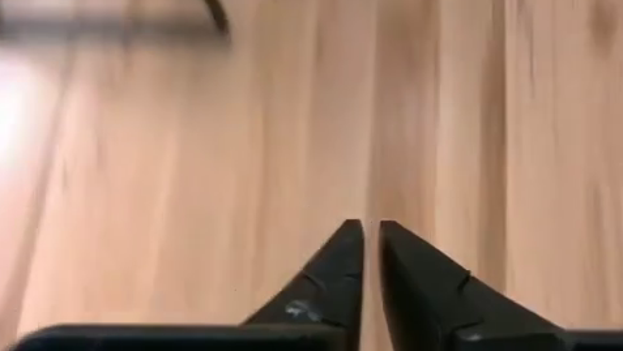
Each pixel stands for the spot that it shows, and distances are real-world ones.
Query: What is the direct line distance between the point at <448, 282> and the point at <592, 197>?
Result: 243 mm
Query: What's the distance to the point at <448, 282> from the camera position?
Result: 70 mm
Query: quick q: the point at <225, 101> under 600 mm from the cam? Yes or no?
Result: yes
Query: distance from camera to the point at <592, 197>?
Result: 257 mm
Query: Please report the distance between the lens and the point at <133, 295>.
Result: 278 mm
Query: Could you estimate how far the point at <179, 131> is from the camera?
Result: 303 mm
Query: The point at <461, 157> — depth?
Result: 274 mm
